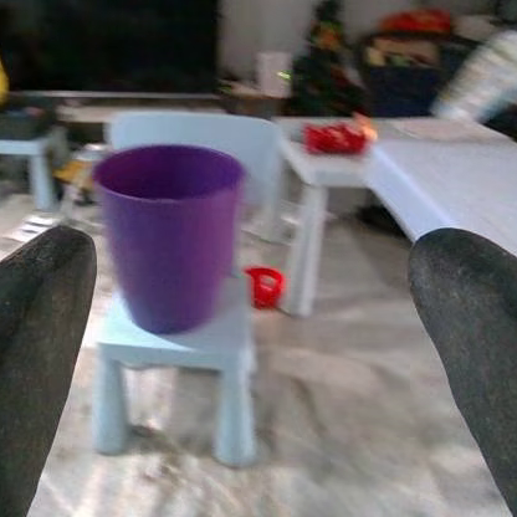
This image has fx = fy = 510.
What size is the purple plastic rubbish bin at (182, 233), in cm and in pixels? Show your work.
Physical size ≈ 35.5 cm
Edge pixels: (162, 145), (203, 322)
Size in the image = √((203 − 162)² + (322 − 145)²) = 182 px
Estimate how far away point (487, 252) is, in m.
0.085
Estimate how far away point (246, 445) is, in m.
1.009
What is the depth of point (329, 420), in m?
1.135
